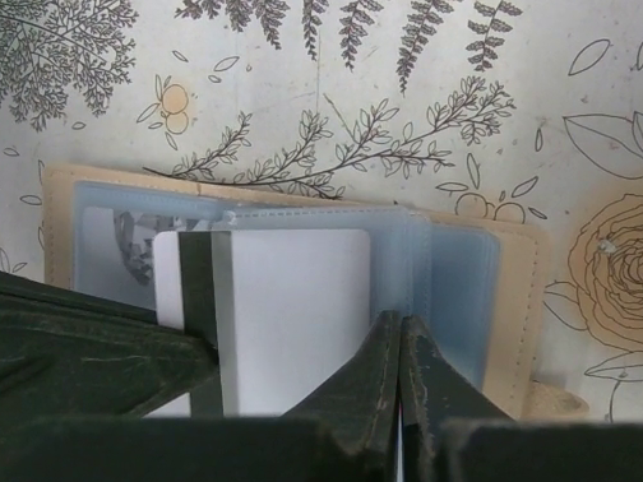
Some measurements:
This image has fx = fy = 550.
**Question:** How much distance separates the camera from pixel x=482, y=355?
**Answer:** roughly 14.7 centimetres

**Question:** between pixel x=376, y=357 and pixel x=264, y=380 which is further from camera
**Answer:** pixel x=264, y=380

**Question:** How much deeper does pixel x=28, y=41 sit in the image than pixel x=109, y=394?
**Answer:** roughly 7.6 centimetres

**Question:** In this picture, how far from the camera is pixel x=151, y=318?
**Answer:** roughly 15.3 centimetres

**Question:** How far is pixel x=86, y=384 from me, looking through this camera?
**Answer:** roughly 14.1 centimetres

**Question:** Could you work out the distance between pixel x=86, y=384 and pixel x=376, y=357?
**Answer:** roughly 7.6 centimetres

